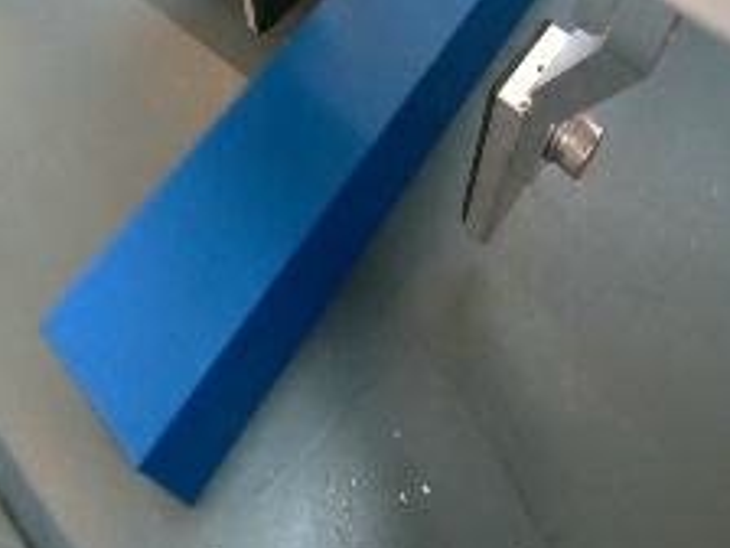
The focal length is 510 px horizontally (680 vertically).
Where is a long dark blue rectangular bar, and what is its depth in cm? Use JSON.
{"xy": [177, 334], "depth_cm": 11.2}
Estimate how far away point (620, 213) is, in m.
0.159
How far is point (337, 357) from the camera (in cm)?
14.5
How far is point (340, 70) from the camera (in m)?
0.141
